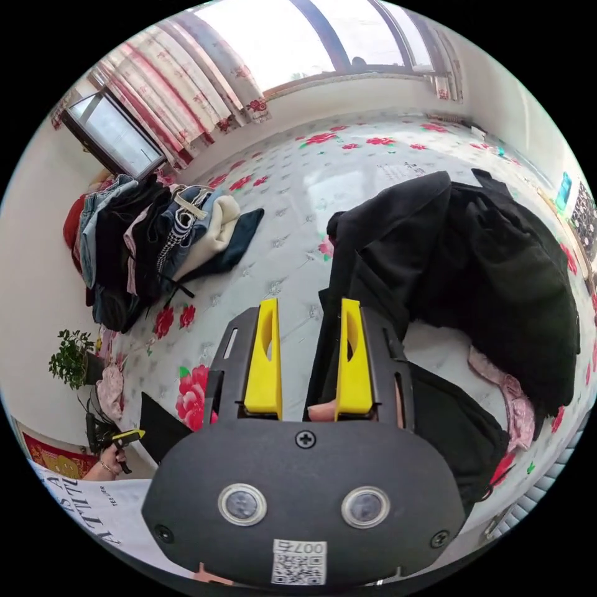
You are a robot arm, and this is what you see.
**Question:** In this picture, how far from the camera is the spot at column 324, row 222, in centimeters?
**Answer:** 42.3 centimeters

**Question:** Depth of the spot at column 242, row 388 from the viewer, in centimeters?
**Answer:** 6.5 centimeters

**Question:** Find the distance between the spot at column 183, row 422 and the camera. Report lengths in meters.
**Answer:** 0.333 meters

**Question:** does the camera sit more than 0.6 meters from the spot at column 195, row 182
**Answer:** yes

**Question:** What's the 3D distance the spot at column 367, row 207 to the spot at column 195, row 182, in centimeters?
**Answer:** 172.1 centimeters

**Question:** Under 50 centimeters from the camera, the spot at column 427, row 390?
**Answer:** yes

